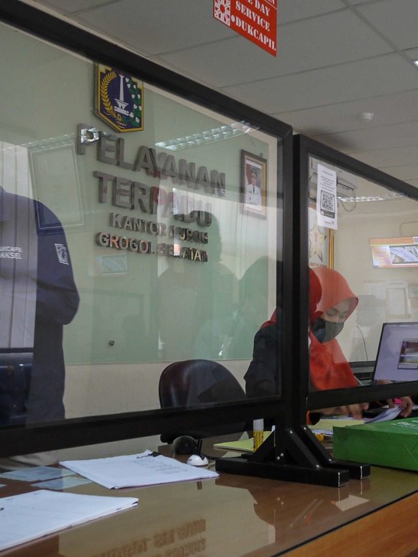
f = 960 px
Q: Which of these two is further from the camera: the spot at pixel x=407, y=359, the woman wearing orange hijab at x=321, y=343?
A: spot at pixel x=407, y=359
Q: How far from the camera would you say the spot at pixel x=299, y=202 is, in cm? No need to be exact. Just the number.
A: 446
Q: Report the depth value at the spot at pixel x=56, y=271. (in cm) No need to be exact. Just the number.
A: 344
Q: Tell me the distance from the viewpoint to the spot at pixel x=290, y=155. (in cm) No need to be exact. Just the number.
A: 444
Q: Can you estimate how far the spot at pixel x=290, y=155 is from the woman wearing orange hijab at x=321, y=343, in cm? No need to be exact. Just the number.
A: 91
